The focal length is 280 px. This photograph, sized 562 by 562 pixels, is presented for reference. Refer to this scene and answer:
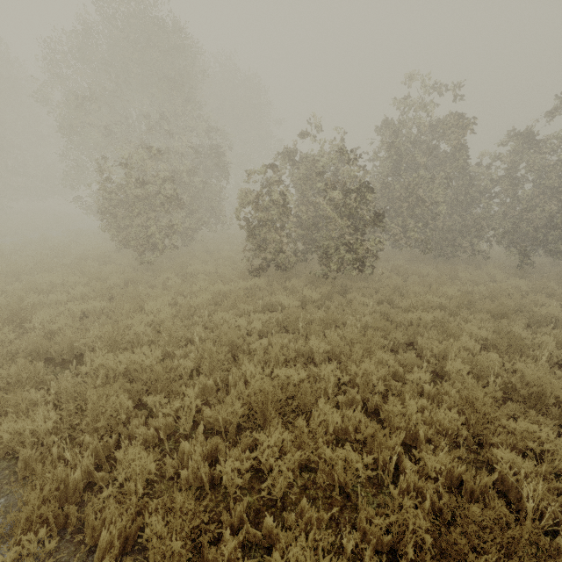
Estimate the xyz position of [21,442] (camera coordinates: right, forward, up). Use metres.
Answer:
(-3.44, 3.73, -2.14)

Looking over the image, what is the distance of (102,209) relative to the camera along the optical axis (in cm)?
1111

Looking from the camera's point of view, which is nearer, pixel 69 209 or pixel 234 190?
pixel 234 190

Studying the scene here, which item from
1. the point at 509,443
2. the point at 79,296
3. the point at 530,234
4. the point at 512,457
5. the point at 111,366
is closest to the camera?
the point at 512,457

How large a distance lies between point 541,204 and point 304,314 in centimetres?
1193

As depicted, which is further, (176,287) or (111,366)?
(176,287)

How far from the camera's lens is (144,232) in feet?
35.1

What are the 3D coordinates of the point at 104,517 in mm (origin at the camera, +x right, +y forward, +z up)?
(-1766, 2805, -2362)

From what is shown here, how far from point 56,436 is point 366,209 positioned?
349 inches

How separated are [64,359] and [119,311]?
1429 mm

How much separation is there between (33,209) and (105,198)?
81.2 ft

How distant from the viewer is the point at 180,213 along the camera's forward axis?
13.9m

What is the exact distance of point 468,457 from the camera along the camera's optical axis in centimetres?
395

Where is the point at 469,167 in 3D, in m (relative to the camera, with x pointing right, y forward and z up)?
(8.60, 12.84, 5.19)

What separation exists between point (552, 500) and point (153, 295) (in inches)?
332

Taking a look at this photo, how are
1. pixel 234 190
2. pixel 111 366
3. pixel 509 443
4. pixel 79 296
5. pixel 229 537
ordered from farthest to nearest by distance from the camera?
pixel 234 190
pixel 79 296
pixel 111 366
pixel 509 443
pixel 229 537

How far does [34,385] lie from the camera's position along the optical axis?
4.59 metres

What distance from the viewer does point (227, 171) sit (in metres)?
15.7

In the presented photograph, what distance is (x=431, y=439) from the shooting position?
3.98 m

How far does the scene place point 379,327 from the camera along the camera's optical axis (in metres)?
6.70

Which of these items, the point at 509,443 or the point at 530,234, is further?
the point at 530,234

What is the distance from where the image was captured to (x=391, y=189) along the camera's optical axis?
12.0 meters

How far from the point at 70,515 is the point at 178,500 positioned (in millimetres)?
1253
